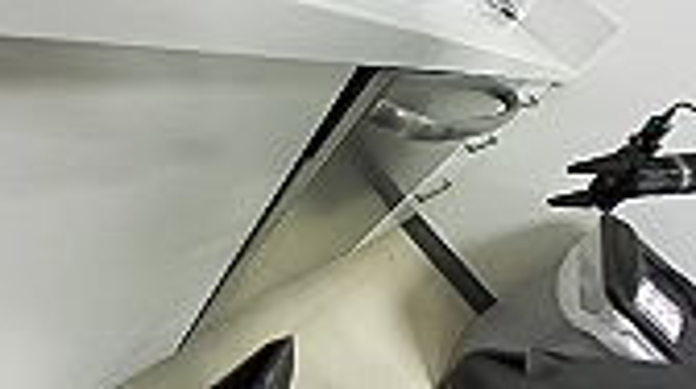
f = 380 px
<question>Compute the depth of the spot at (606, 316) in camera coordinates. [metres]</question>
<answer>0.799m</answer>
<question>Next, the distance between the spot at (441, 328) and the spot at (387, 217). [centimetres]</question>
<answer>51.7cm</answer>
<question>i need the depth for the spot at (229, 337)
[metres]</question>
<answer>0.963m</answer>
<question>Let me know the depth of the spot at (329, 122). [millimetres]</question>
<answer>413mm</answer>
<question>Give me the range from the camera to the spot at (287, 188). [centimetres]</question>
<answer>48.2cm</answer>
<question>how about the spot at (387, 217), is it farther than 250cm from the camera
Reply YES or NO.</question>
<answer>NO</answer>
